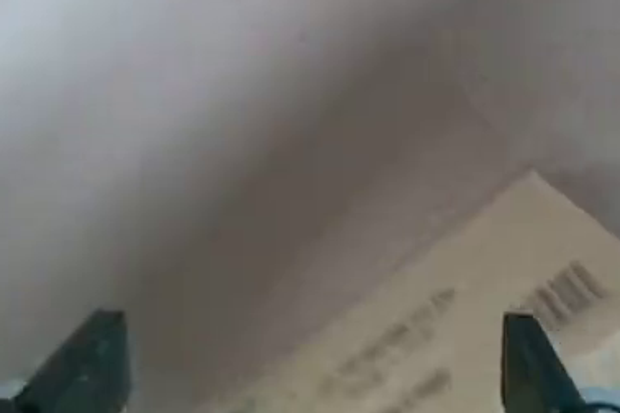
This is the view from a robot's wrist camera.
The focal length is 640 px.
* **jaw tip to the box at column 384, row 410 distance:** 27.9 cm
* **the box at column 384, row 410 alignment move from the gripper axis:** 2.5 cm to the right, 16.4 cm down
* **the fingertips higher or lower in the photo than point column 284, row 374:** higher
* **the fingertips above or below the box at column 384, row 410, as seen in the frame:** above
